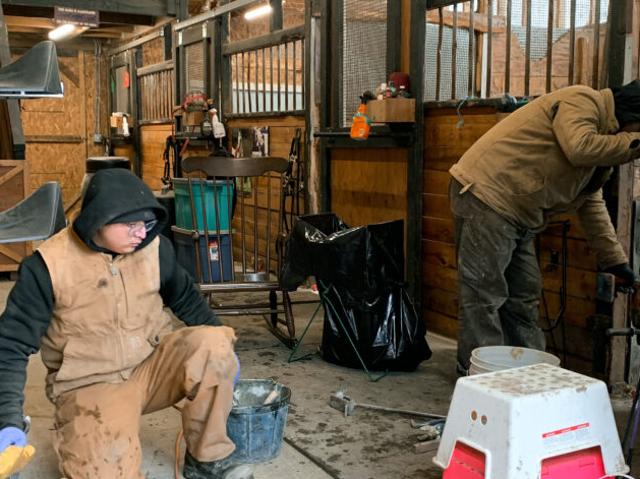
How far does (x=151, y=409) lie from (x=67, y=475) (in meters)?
0.35

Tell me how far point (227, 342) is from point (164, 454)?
568 mm

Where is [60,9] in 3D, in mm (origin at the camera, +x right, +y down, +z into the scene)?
(-2561, -2269, 7812)

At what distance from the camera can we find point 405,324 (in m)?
3.63

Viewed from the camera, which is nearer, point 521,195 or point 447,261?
point 521,195

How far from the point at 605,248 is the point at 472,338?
2.23 feet

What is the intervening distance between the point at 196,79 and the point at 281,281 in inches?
170

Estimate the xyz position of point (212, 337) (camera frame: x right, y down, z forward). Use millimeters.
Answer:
(-329, 298, 2403)

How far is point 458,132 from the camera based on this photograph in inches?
159

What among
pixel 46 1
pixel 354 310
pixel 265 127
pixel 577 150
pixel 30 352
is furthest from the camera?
pixel 46 1

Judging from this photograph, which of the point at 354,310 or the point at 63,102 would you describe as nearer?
the point at 354,310

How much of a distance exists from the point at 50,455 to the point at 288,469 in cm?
83

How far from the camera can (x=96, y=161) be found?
8286 mm

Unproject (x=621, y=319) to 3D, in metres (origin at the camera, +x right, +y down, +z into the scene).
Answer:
(1.24, 0.33, 3.28)

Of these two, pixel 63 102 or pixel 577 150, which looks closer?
pixel 577 150

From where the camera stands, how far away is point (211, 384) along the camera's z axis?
2.37m

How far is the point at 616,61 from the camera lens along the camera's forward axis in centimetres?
316

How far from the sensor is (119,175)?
2282 mm

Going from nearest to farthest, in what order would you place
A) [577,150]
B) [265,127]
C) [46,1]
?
1. [577,150]
2. [265,127]
3. [46,1]

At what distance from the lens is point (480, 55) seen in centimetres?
493

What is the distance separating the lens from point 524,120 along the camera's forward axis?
10.7 ft

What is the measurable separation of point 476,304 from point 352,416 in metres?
0.78

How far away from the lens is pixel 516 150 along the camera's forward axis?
328 centimetres
